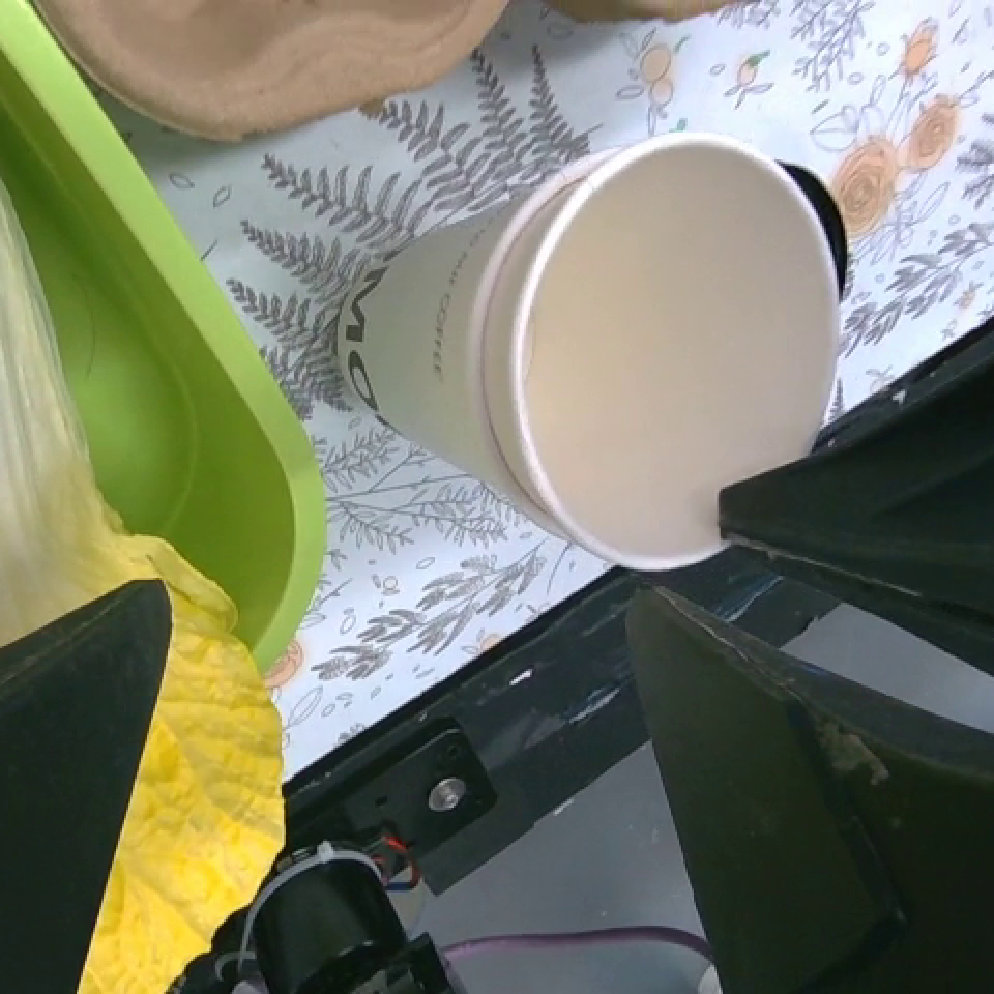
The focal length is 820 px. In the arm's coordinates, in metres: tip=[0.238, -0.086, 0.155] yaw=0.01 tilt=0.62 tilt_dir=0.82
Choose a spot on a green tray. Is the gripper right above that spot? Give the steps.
Green tray: pixel (203, 456)
Spot straight below the gripper: (294, 482)
Gap right in the image: about -0.010 m
Gap up in the image: about -0.013 m (measured parallel to the ground, though from here the point appears above the landing spot)
Image right, in the arm's axes = (cos(yaw), sin(yaw)) = (cos(0.01), sin(0.01)) = (1.000, 0.010)
Image up, in the arm's axes = (-sin(yaw), cos(yaw)) = (-0.010, 1.000)
Move = gap right * image right + gap up * image up = -0.010 * (1.000, 0.010) + (-0.013) * (-0.010, 1.000) = (-0.010, -0.013) m
Target = tip + move = (0.238, -0.086) + (-0.010, -0.013) = (0.228, -0.099) m
Length of the move = sqrt((-0.010)^2 + (-0.013)^2) = 0.016 m
Lined up (within 0.02 m)? 0.016 < 0.02, so yes
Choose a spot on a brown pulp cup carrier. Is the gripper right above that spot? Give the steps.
Brown pulp cup carrier: pixel (226, 71)
Spot straight below the gripper: (294, 482)
Gap right in the image: about -0.005 m
Gap up in the image: about 0.089 m
Image right, in the arm's axes = (cos(yaw), sin(yaw)) = (cos(0.01), sin(0.01)) = (1.000, 0.010)
Image up, in the arm's axes = (-sin(yaw), cos(yaw)) = (-0.010, 1.000)
Move = gap right * image right + gap up * image up = -0.005 * (1.000, 0.010) + 0.089 * (-0.010, 1.000) = (-0.006, 0.089) m
Target = tip + move = (0.238, -0.086) + (-0.006, 0.089) = (0.232, 0.003) m
Length of the move = sqrt((-0.006)^2 + 0.089^2) = 0.089 m
Lined up (within 0.02 m)? 0.089 >= 0.02, so no
